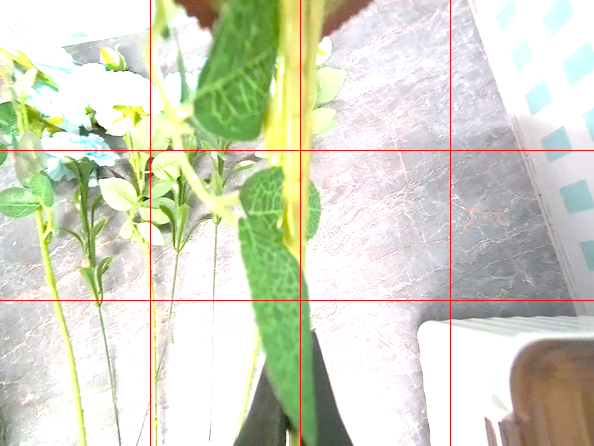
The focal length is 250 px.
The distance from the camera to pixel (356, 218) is 286 millimeters.
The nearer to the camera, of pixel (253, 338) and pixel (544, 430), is pixel (544, 430).
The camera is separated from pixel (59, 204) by 301 millimeters.
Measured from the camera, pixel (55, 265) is 287 millimeters away.
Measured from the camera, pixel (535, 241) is 274 millimeters away.
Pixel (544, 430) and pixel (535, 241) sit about 218 millimeters from each other.
